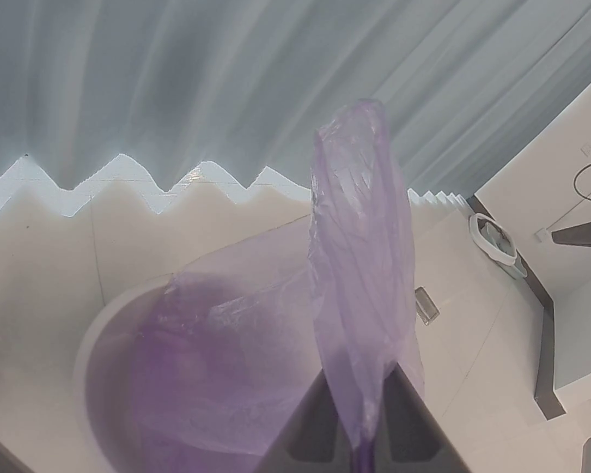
measured depth of pixel <262, 97>: 55.4 cm
lens-to-pixel <537, 413> distance: 75.5 cm
nearer item, pixel <540, 222> vs pixel <148, 204>: Pixel <148, 204>
